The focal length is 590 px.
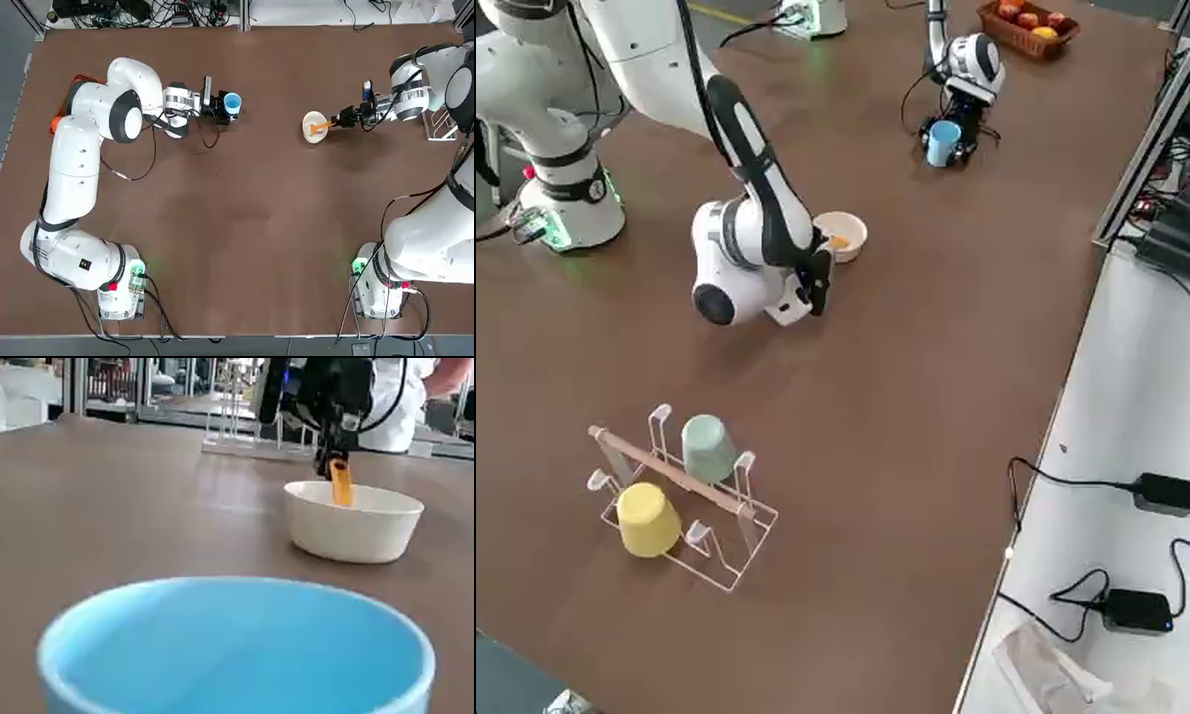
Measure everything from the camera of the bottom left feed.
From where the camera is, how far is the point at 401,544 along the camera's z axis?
47.0cm

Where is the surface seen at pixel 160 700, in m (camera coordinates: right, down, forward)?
(-0.017, 0.037, 0.131)

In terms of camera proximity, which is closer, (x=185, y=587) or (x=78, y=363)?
(x=185, y=587)

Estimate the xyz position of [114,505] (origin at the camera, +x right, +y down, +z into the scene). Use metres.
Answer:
(-0.118, -0.030, 0.586)

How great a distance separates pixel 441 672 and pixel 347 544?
17.2cm

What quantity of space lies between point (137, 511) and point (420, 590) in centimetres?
27.8

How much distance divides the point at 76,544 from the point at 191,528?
0.109 m

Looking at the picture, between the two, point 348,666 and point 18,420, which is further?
point 18,420

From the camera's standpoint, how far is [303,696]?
134mm

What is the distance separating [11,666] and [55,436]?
2.741 feet

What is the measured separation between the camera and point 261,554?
464mm

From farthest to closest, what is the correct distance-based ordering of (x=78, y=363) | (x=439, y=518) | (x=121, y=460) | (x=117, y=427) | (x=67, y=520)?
(x=78, y=363) → (x=117, y=427) → (x=121, y=460) → (x=439, y=518) → (x=67, y=520)

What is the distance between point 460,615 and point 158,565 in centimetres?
20.7

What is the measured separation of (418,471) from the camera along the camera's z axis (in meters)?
1.088

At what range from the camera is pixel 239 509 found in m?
0.617

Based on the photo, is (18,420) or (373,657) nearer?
(373,657)

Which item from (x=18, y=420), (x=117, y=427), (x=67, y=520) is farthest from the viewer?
(x=117, y=427)

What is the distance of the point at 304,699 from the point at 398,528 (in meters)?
0.342

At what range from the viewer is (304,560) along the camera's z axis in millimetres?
461

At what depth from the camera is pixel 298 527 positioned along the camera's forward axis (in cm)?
47.5

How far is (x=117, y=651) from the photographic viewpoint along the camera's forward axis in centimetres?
12.2

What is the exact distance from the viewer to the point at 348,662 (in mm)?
127

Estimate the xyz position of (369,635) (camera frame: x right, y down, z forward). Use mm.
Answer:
(28, 21, 123)
